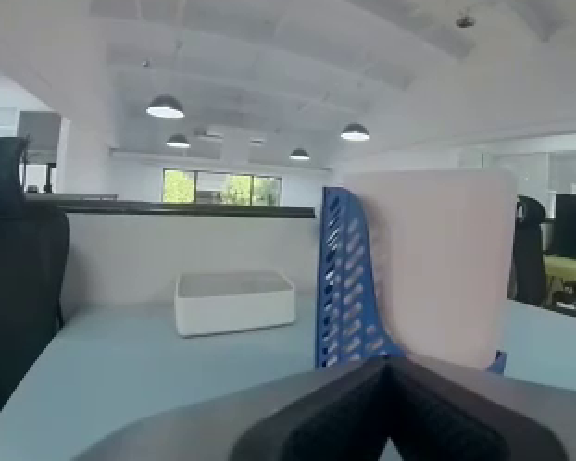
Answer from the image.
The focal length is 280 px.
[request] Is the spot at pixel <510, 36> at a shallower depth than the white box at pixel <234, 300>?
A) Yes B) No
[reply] B) No
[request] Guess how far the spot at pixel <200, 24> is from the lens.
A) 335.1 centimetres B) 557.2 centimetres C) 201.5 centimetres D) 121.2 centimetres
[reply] A) 335.1 centimetres
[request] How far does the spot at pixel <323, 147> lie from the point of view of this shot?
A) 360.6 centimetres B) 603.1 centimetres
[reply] B) 603.1 centimetres
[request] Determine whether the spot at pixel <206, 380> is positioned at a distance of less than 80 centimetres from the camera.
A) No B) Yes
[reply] B) Yes
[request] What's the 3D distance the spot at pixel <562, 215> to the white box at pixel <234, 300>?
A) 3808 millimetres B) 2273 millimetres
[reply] B) 2273 millimetres
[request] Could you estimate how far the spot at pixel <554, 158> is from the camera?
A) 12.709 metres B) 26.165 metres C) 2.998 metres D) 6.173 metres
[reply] C) 2.998 metres
